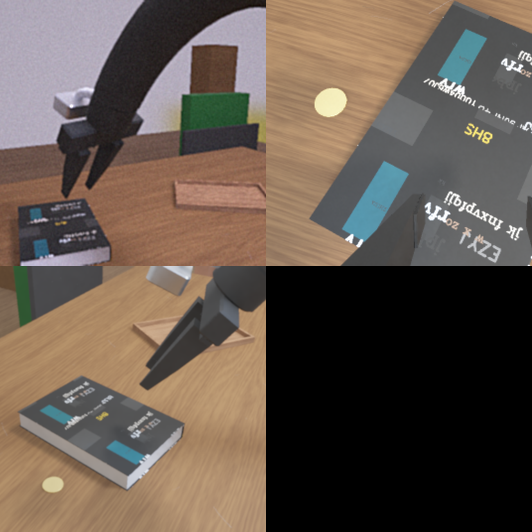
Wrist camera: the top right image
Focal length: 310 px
> How far do you reckon point [445, 67] is from the coin at [330, 102] in millimeters?
100 mm
> Find the depth of point [384, 191]. (in millimeters)
213 mm
> Is the book at [468, 151] at less than 100 mm from the camera? Reply YES or NO.
NO
> How far away does the coin at [330, 102] sit from the point where this was shot in millimeters?
271 mm
> How far does point [488, 180] lie from the point of view of this shot in millimeters?
202 mm
